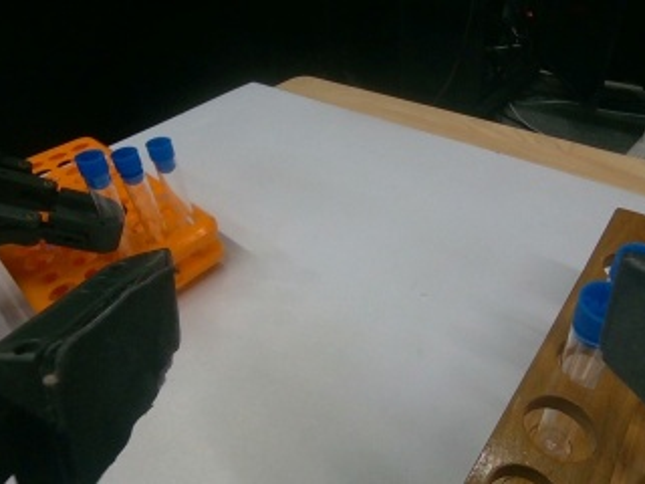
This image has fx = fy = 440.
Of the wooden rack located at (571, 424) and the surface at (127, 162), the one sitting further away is the surface at (127, 162).
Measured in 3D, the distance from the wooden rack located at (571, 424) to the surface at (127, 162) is 262 mm.
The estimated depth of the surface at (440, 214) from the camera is 370 mm.
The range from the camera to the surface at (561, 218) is 345 mm.
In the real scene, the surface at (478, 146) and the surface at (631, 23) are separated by 1767 mm, point to point.
